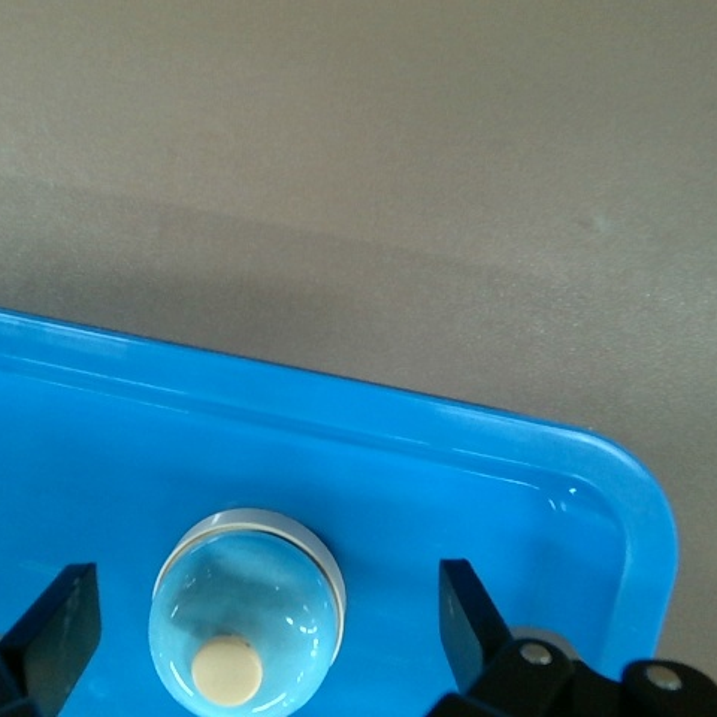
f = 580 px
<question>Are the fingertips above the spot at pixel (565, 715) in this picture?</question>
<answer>yes</answer>
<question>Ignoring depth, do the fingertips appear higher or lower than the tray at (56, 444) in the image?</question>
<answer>lower</answer>
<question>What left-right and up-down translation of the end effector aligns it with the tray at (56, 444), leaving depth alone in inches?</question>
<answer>left 3.0 inches, up 1.0 inches</answer>
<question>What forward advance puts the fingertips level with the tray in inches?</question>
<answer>about 1.7 inches</answer>
